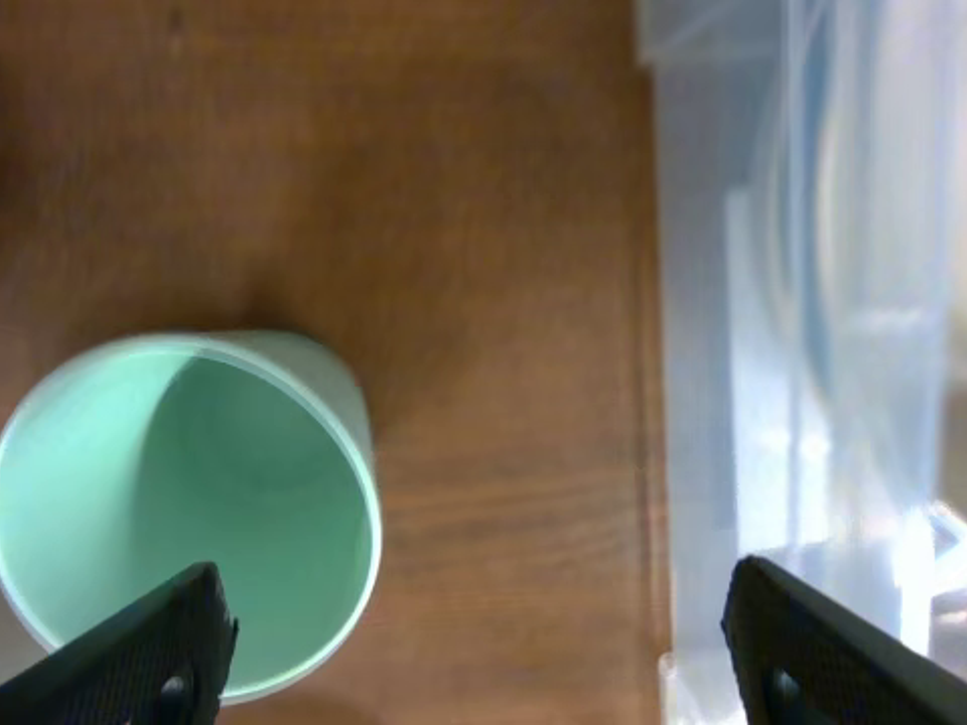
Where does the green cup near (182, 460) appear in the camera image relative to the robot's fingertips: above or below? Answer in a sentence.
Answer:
In the camera image, the green cup near (182, 460) is above the robot's fingertips.
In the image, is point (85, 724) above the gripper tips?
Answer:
No.
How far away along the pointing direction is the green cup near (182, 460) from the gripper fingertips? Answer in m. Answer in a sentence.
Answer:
Measured along the approach axis, the fingertips are short of the green cup near (182, 460) by 0.095 metres.
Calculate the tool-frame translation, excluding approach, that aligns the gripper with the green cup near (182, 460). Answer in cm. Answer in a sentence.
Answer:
The alignment correction needed for the green cup near (182, 460) in the gripper's frame is 9.2 centimetres left and 4.2 centimetres down.
